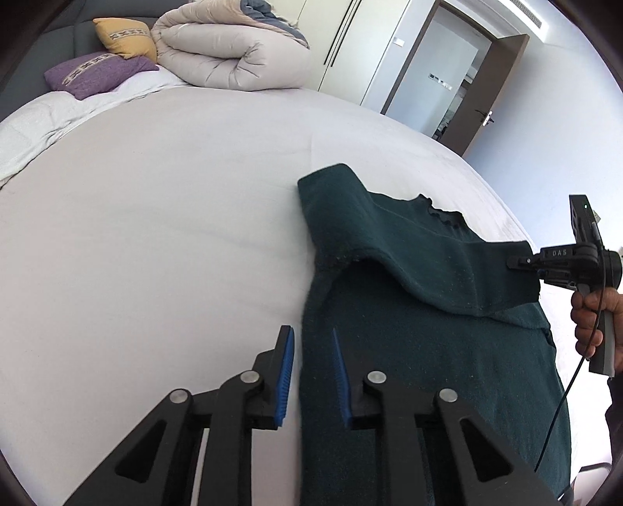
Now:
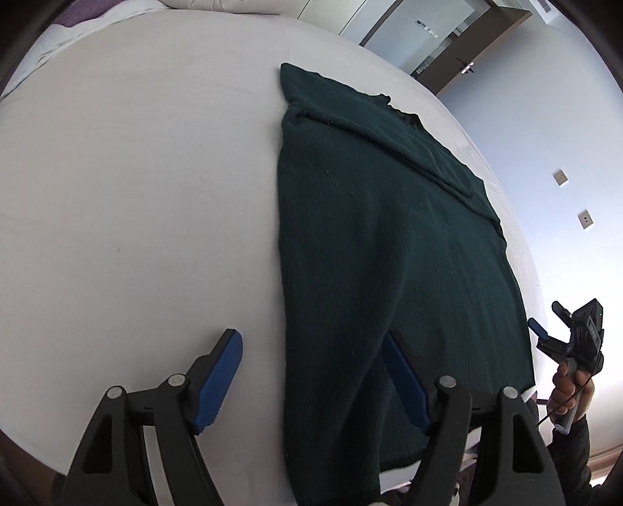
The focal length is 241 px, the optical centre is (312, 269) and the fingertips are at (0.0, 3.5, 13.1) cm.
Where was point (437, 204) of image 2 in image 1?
[489, 356]
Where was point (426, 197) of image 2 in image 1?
[478, 356]
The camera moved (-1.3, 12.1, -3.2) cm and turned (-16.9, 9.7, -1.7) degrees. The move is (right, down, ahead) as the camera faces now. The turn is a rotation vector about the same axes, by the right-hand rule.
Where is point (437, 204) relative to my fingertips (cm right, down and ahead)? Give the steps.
Match in image 1: (489, 356)
Lens distortion: too large to triangulate
Depth by eye: about 28.4 cm
Right of the camera: about 16.9 cm
Down from the camera: about -8.7 cm
Offset = (right, down, depth) - fingertips = (16.9, -8.7, 28.4) - (0.0, 3.5, 13.1) = (16.9, -12.2, 15.3) cm
Between the fingers? no
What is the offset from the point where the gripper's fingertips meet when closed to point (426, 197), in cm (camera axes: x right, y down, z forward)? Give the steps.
Match in image 1: (478, 356)
Lens distortion: too large to triangulate
Depth by eye: about 27.5 cm
Right of the camera: about 14.8 cm
Down from the camera: about -9.3 cm
Offset = (right, down, depth) - fingertips = (14.8, -9.3, 27.5) - (0.0, 3.5, 13.1) = (14.8, -12.8, 14.4) cm
Between the fingers? no
